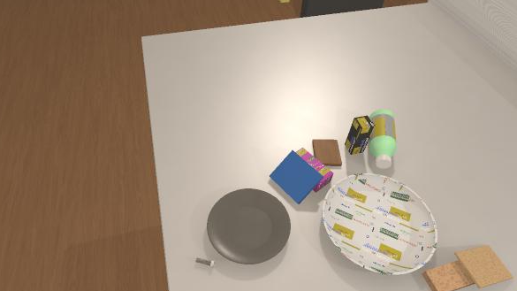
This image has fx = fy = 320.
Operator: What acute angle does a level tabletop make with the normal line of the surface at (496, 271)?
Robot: 75 degrees.
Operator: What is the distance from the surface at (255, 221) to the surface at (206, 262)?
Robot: 0.118 meters.
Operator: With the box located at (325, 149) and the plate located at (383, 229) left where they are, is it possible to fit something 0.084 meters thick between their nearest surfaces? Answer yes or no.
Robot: No.
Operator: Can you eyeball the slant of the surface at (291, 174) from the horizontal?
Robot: 32 degrees.
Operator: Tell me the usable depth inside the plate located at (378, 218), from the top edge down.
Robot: 0.023 meters.
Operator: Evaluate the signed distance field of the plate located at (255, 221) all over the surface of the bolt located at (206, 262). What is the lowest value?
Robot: 0.015 meters.
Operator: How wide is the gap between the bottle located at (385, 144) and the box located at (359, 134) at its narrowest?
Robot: 0.006 meters.
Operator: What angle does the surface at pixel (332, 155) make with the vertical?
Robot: 90 degrees.
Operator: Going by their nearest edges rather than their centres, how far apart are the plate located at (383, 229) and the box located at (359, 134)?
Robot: 0.070 meters.
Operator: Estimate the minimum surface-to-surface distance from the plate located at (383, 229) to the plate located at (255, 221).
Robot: 0.060 meters.
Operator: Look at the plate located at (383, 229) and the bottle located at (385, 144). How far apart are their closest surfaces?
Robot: 0.029 meters.
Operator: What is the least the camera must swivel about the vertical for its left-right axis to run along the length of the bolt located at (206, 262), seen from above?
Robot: 14 degrees.
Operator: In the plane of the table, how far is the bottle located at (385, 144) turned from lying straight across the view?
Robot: 78 degrees.
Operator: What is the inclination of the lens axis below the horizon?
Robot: 49 degrees.
